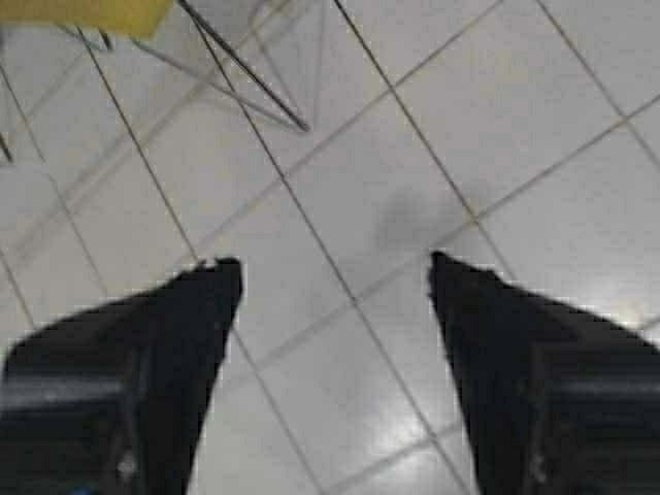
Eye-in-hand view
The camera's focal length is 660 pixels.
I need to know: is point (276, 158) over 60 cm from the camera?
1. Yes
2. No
1
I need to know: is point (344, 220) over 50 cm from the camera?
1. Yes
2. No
1
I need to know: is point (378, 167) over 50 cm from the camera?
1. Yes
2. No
1
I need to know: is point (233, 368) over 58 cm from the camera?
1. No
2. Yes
2
